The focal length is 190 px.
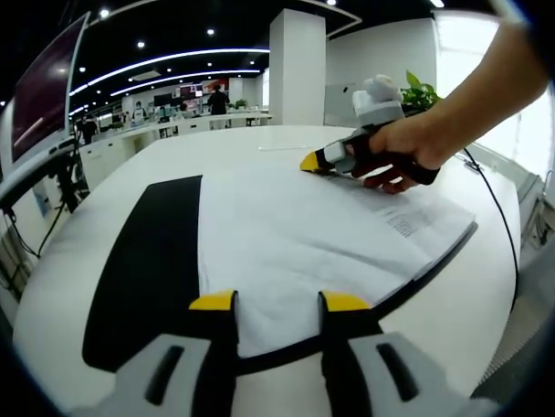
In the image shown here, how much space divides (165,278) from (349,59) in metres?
4.014

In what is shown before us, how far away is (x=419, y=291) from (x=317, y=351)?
0.324ft

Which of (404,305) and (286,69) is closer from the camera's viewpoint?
(404,305)

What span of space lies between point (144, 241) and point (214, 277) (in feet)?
0.330

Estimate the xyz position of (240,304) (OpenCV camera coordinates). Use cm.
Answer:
(-2.5, 6.4, 11.5)

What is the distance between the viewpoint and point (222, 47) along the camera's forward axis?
11.167 ft

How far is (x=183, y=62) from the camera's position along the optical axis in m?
4.162

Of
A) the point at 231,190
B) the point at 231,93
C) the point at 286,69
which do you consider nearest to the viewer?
the point at 231,190

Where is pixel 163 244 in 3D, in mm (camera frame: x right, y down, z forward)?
(-114, 37, 167)

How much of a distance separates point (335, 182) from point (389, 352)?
0.252m

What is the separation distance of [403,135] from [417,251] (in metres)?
0.129

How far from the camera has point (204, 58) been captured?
426.1 centimetres

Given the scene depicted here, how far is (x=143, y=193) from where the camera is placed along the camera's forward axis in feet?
0.895

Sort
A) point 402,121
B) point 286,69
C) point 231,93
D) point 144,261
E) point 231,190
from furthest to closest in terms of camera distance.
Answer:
point 231,93, point 286,69, point 231,190, point 402,121, point 144,261

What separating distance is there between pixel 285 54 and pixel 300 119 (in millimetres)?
1071

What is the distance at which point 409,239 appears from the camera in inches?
6.20

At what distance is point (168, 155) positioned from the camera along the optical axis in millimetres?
493

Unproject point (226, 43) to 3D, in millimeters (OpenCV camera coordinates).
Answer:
(-1322, -4246, 3471)

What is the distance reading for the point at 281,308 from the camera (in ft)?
0.369

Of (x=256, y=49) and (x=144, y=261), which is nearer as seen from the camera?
(x=144, y=261)

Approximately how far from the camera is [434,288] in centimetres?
11.4

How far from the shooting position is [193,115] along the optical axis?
3.381 meters

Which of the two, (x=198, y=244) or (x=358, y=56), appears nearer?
(x=198, y=244)
